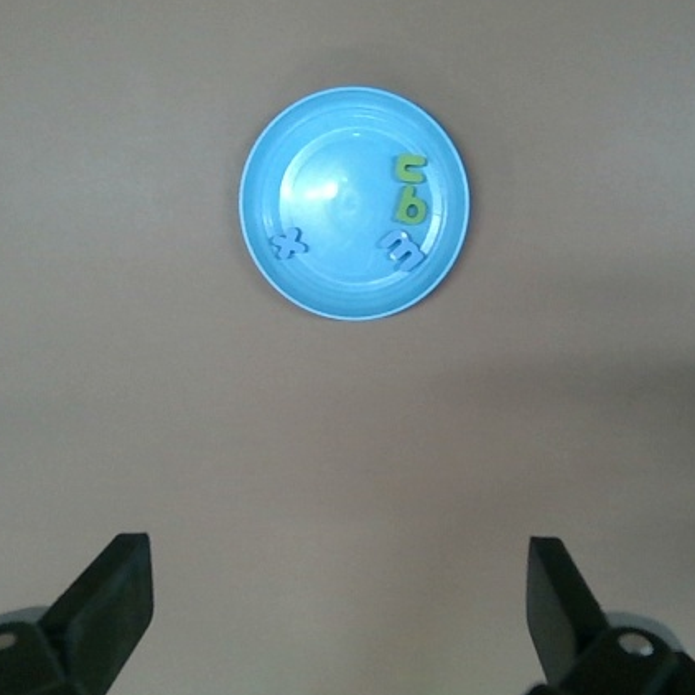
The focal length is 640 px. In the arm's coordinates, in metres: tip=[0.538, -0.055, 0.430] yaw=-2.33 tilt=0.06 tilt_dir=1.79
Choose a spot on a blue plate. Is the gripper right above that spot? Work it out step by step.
Blue plate: pixel (353, 200)
Where the gripper would land: (384, 332)
Offset right in the image: about -0.025 m
Offset up in the image: about 0.121 m
Image right, in the arm's axes = (cos(yaw), sin(yaw)) = (cos(-2.33), sin(-2.33)) = (-0.688, -0.725)
Image up, in the arm's axes = (-sin(yaw), cos(yaw)) = (0.725, -0.688)
Move = offset right * image right + offset up * image up = -0.025 * (-0.688, -0.725) + 0.121 * (0.725, -0.688) = (0.105, -0.065) m
Target = tip + move = (0.538, -0.055) + (0.105, -0.065) = (0.643, -0.120) m
Length of the move = sqrt(0.105^2 + (-0.065)^2) = 0.123 m
Lined up (within 0.02 m)? 0.123 >= 0.02, so no
